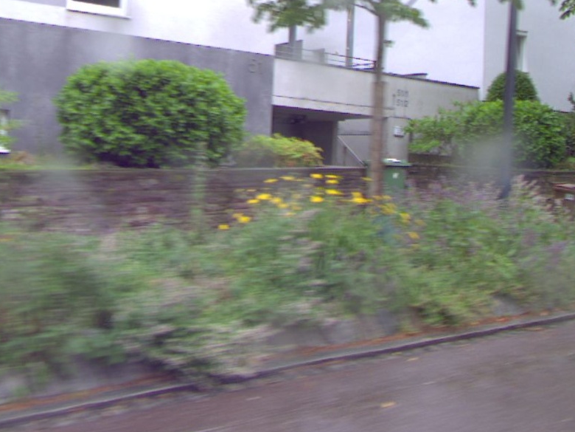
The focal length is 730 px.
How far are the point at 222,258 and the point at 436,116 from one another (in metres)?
13.6

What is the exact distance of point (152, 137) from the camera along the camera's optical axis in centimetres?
1030

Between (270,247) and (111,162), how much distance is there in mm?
4914

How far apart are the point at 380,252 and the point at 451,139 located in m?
13.1

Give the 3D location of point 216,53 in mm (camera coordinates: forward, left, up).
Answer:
(15327, 1501, 3320)

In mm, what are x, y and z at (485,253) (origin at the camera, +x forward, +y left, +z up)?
(7786, -1891, -328)

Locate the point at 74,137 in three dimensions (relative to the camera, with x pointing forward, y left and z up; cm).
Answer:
(1041, 314, 109)

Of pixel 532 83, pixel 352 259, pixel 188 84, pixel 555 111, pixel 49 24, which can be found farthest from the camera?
pixel 532 83

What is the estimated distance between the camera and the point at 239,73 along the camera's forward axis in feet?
51.6

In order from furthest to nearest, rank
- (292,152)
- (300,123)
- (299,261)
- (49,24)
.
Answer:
(300,123) > (49,24) > (292,152) > (299,261)

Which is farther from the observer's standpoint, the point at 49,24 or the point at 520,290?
the point at 49,24

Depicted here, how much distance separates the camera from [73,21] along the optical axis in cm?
1315

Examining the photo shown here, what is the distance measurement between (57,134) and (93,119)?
98cm

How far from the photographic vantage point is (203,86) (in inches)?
430

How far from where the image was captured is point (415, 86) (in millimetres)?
19688

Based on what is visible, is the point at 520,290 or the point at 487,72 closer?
the point at 520,290

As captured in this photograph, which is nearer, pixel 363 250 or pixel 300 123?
pixel 363 250

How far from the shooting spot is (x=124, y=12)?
13869mm

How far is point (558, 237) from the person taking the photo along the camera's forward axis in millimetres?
8585

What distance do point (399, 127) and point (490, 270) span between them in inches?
474

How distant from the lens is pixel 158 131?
1019 cm

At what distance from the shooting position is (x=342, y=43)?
25516 millimetres

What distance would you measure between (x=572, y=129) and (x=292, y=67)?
258 inches
